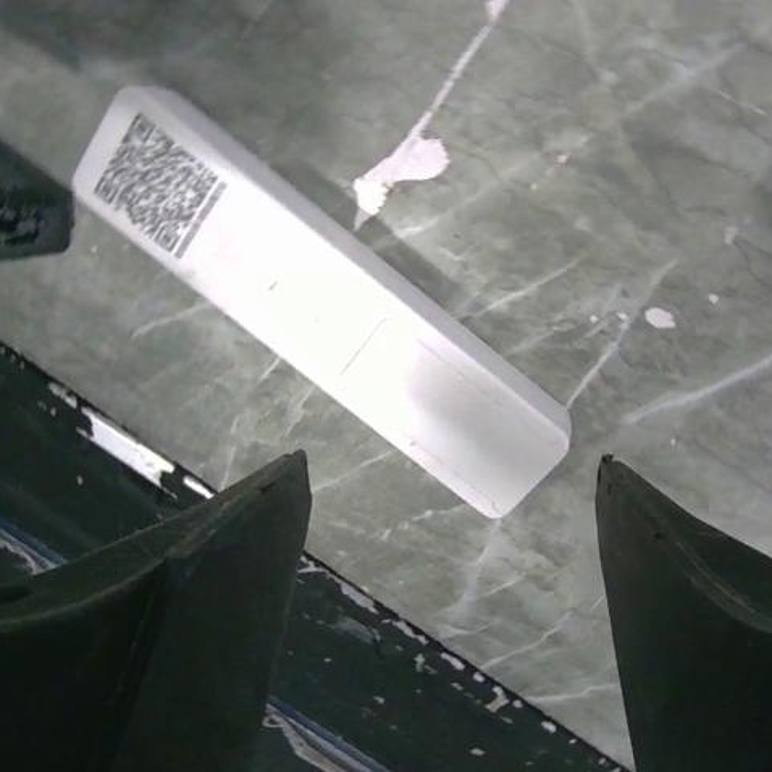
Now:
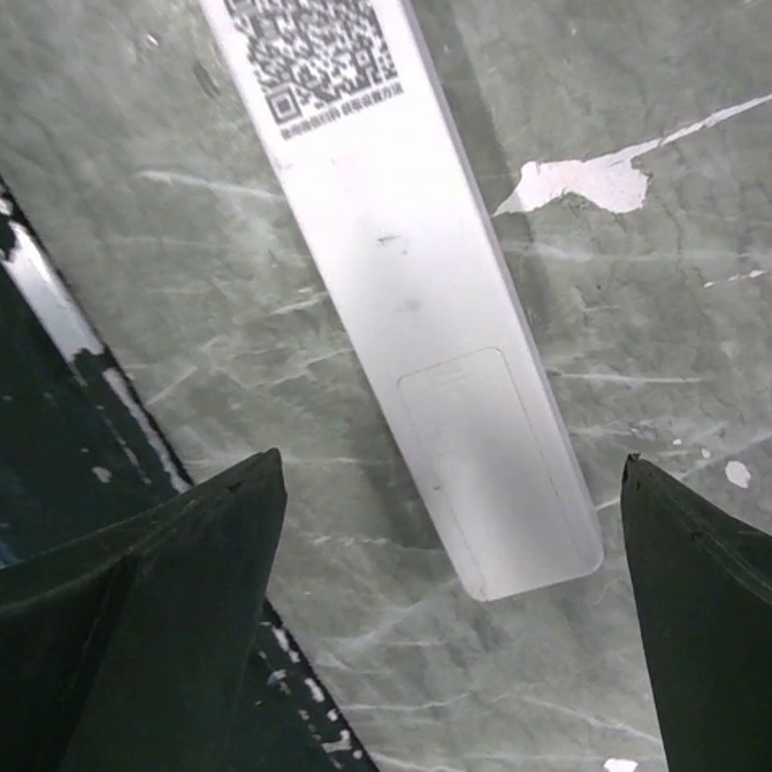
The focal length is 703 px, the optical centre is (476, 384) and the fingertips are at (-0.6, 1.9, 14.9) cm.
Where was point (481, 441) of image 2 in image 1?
[422, 394]
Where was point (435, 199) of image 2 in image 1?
[288, 241]
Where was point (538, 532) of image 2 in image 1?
[506, 442]
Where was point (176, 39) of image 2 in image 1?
[109, 238]
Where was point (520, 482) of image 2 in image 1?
[470, 411]
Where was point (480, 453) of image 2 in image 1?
[426, 403]
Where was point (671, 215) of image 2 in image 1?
[473, 155]
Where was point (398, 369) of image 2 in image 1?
[334, 371]
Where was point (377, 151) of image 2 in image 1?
[235, 231]
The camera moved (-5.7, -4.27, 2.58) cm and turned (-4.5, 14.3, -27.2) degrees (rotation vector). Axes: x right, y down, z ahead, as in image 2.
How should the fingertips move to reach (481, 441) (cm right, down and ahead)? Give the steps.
In image 1: (422, 394)
Lens distortion: small
Without the rotation = (422, 394) rotated by (4.5, -14.3, 27.2) degrees = (259, 270)
Parallax in x = 259 − 481 = -222 px
Pixels from centre = 259 − 476 = -217 px
Depth = (focal length × move right − pixels from centre × move ahead) ÷ parallax = (703 × (-5.7) − (-217) × 2.58) ÷ (-222) = (-4007.1 − (-559.86)) ÷ (-222) = -3447.24 ÷ (-222) = 15.5 cm
Right of the camera = (x − centre x) × depth ÷ focal length = (481 − 476) × 15.5 ÷ 703 = 0.1 cm
Down from the camera = (y − centre y) × depth ÷ focal length = (441 − 384) × 15.5 ÷ 703 = 1.3 cm
Offset = (right, down, depth) − fingertips = (0.1, 1.3, 15.5) − (-0.6, 1.9, 14.9) = (0.7, -0.6, 0.6) cm
Between the fingers? maybe
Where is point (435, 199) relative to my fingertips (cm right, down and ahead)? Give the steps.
In image 1: (288, 241)
Lens distortion: small
Without the rotation = (288, 241) rotated by (4.5, -14.3, 27.2) degrees = (197, 45)
Parallax in x = 197 − 435 = -238 px
Pixels from centre = 197 − 476 = -279 px
Depth = (focal length × move right − pixels from centre × move ahead) ÷ parallax = (703 × (-5.7) − (-279) × 2.58) ÷ (-238) = (-4007.1 − (-719.82)) ÷ (-238) = -3287.28 ÷ (-238) = 13.8 cm
Right of the camera = (x − centre x) × depth ÷ focal length = (435 − 476) × 13.8 ÷ 703 = -0.8 cm
Down from the camera = (y − centre y) × depth ÷ focal length = (199 − 384) × 13.8 ÷ 703 = -3.6 cm
Offset = (right, down, depth) − fingertips = (-0.8, -3.6, 13.8) − (-0.6, 1.9, 14.9) = (-0.2, -5.5, -1.1) cm
Between the fingers? no
